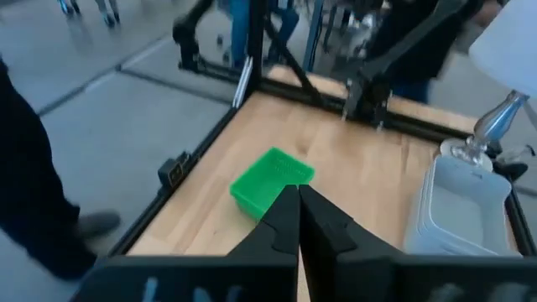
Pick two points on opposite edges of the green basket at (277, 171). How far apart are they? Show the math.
True size ≈ 16.3 cm
Edge pixels: (241, 208), (296, 159)
Size in pixels = sqrt((296 - 241)^2 + (208 - 159)^2) = 74 px
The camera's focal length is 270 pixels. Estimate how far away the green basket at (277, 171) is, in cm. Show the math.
Distance from the camera = focal length * true size / size in pixels = 270 * 16.3 / 74 = 59.5 cm
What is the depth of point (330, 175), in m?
0.67
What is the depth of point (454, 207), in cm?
58.0
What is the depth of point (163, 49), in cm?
261.3
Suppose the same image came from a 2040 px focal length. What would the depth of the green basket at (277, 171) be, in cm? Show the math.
Distance from the camera = focal length * true size / size in pixels = 2040 * 16.3 / 74 = 449.4 cm
